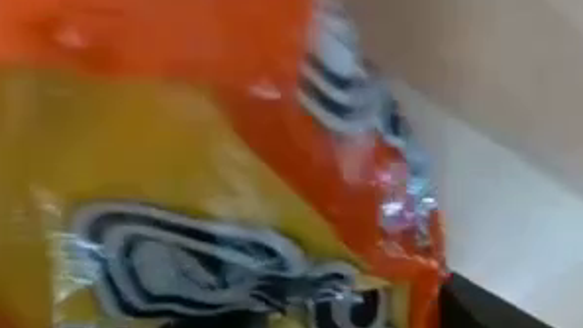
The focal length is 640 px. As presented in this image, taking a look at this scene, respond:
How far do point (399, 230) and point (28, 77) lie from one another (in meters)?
0.056

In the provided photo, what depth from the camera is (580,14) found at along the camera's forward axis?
0.093 meters

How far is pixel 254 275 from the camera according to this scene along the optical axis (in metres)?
0.093

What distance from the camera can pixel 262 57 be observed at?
80mm

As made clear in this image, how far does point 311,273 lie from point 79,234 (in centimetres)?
3.4

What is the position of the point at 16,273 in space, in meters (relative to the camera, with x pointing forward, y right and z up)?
(0.089, -0.039, -0.016)

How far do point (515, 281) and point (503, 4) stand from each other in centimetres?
7.2

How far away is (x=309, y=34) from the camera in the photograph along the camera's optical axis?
0.082 meters

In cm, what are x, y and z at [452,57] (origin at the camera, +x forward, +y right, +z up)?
(9.6, 2.4, 1.6)

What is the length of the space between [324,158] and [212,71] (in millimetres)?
20

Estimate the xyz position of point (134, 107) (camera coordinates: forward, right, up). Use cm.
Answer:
(8.0, -2.0, 0.7)

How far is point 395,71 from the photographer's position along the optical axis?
0.096 meters

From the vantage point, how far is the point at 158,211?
87mm

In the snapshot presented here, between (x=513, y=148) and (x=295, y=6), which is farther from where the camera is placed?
(x=513, y=148)

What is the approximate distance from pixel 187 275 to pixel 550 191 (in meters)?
0.071

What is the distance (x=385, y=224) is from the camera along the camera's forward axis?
96 mm

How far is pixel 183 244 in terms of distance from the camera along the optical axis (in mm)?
90

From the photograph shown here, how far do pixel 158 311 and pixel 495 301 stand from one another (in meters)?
0.049

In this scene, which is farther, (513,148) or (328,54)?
(513,148)

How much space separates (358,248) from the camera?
95mm
